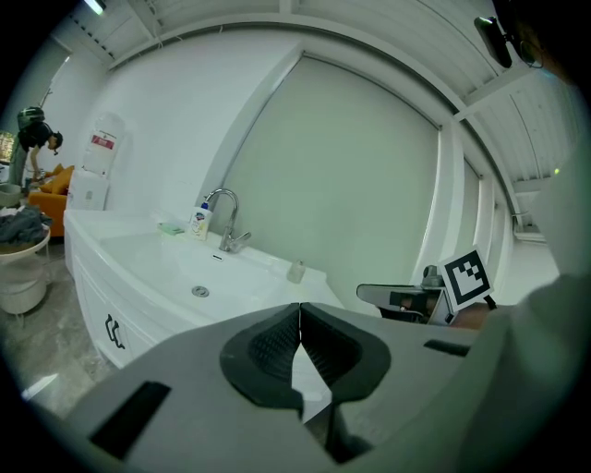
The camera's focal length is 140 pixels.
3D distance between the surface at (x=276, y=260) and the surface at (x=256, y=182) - 489 mm.
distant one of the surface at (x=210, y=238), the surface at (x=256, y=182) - The surface at (x=256, y=182).
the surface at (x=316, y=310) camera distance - 89 mm.
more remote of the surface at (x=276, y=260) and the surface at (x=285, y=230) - The surface at (x=285, y=230).
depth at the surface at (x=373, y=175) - 880 mm.
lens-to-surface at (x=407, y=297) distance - 144 mm.
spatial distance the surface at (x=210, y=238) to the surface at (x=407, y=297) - 753 mm.
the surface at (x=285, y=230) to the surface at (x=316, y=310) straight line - 751 mm.
